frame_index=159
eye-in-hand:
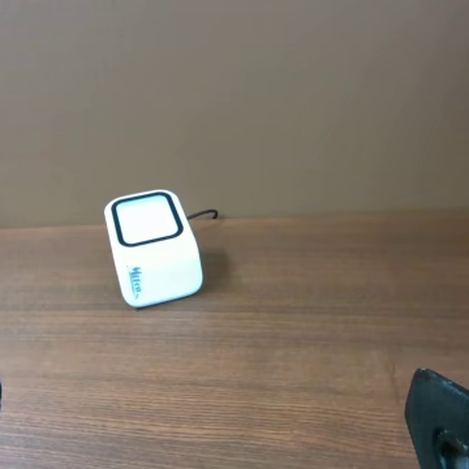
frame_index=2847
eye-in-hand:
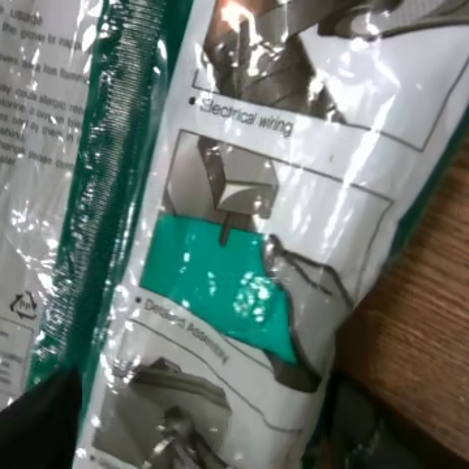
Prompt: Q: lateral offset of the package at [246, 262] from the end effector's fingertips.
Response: 0.8 cm to the right

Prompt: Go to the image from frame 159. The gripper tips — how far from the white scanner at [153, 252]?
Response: 35.2 cm

